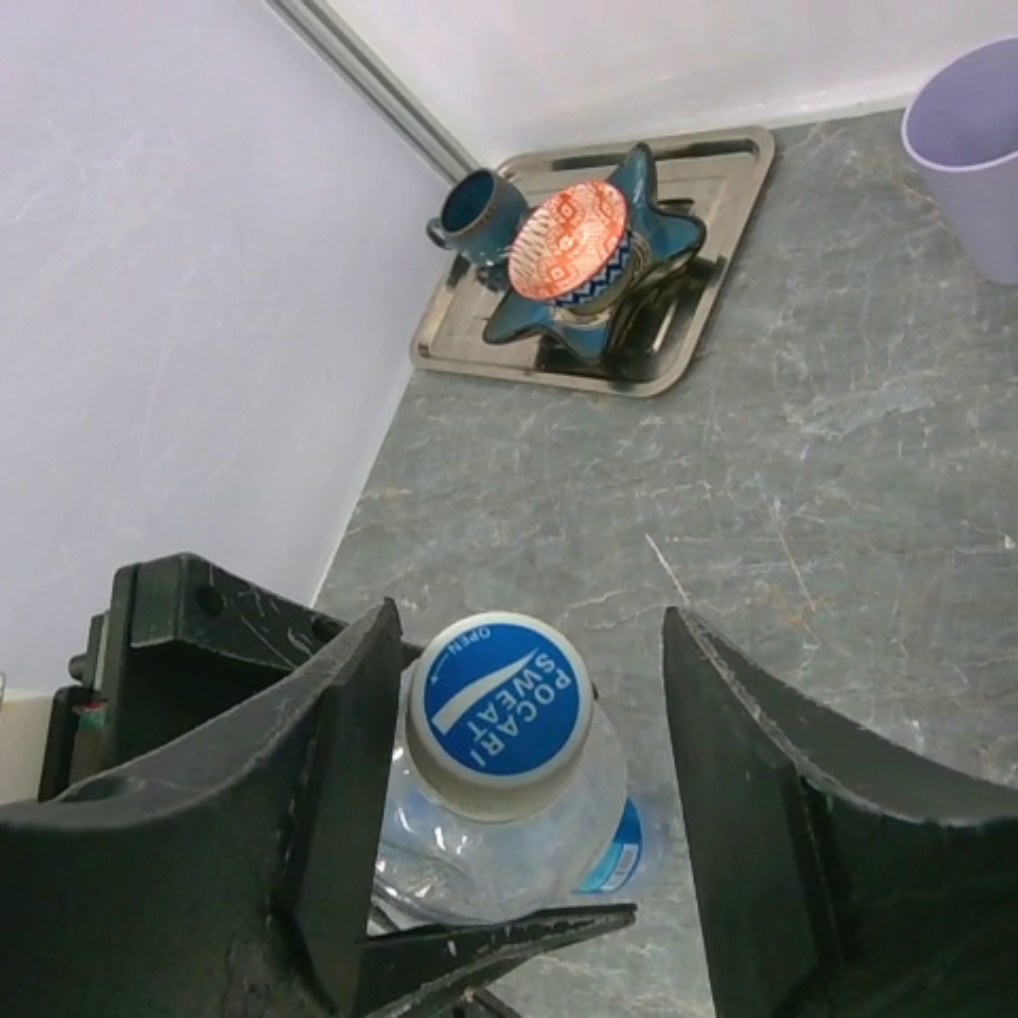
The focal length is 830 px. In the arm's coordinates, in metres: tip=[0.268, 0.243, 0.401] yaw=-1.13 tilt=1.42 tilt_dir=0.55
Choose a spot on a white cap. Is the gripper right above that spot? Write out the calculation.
White cap: pixel (501, 694)
Spot straight below the gripper: (532, 626)
Gap right in the picture: about 0.003 m
Gap up in the picture: about -0.016 m
Picture right, in the arm's axes = (cos(yaw), sin(yaw)) = (cos(-1.13), sin(-1.13)) = (0.427, -0.904)
Picture up, in the arm's axes = (-sin(yaw), cos(yaw)) = (0.904, 0.427)
Move = gap right * picture right + gap up * picture up = 0.003 * (0.427, -0.904) + (-0.016) * (0.904, 0.427) = (-0.013, -0.010) m
Target = tip + move = (0.268, 0.243) + (-0.013, -0.010) = (0.255, 0.233) m
Distance to move = sqrt((-0.013)^2 + (-0.010)^2) = 0.016 m
Lined up (within 0.02 m)? 0.016 < 0.02, so yes
